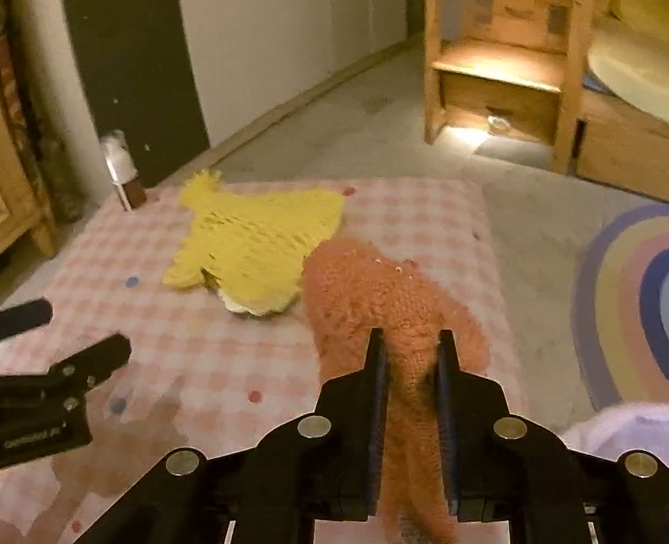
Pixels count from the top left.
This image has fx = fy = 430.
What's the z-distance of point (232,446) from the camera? 25.1 centimeters
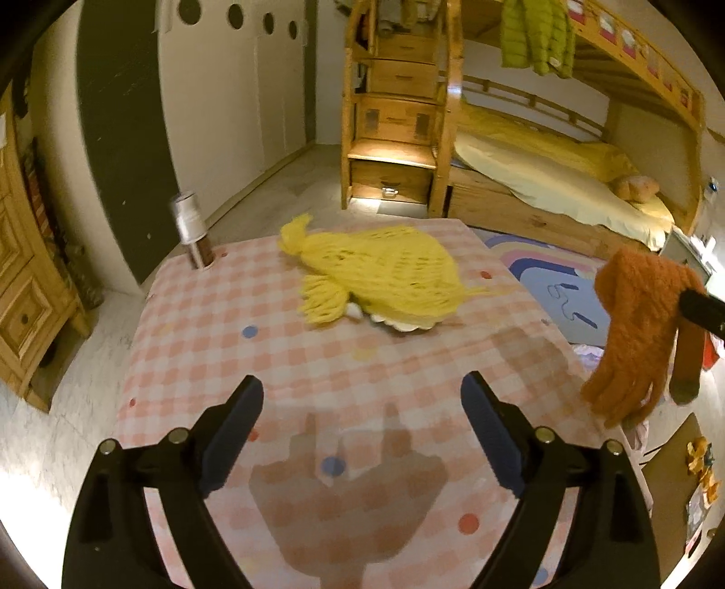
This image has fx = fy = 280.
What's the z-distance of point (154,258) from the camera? 85.2 centimeters
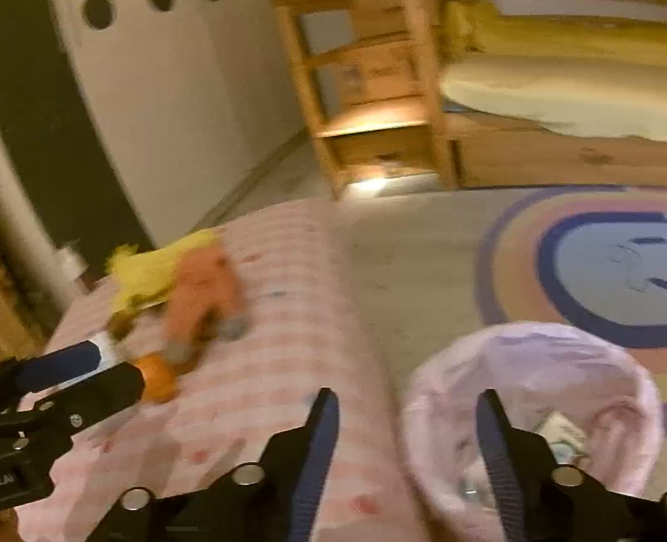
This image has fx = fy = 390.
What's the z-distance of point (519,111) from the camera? 103.2 centimeters
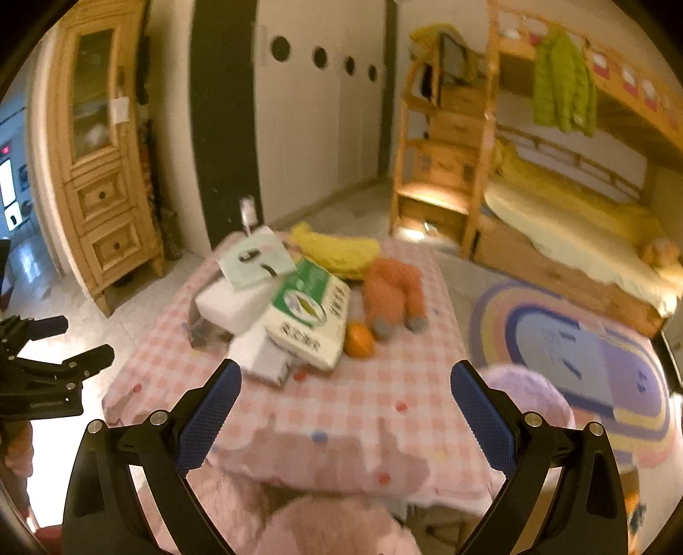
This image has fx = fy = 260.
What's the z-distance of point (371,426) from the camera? 23.2 centimeters
